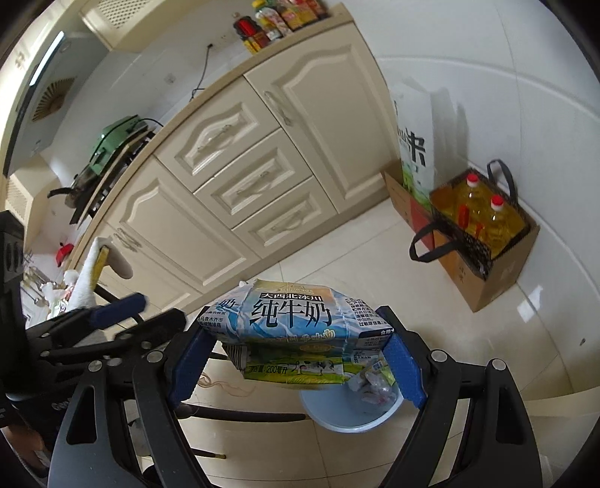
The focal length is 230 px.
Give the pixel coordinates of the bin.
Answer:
[349,417]

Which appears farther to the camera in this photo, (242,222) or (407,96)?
(242,222)

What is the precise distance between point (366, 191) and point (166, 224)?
2.731 ft

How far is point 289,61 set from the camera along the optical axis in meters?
0.53

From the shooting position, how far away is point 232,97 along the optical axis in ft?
1.91

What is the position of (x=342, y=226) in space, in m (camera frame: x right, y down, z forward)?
(0.215, -0.096, 1.020)

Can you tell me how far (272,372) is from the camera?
0.09 meters

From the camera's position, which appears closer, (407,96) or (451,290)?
(407,96)

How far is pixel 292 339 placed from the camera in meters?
0.08

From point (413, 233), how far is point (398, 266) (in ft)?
0.50

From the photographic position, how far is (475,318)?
0.50m

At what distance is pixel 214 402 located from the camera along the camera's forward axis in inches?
30.80

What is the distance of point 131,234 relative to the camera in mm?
814

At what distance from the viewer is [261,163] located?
0.76 m

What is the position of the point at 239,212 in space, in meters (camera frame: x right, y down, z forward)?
(-0.213, -0.136, 0.871)

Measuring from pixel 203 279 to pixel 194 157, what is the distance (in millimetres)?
614

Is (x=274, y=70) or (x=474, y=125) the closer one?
(x=474, y=125)

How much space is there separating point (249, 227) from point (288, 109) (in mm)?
486
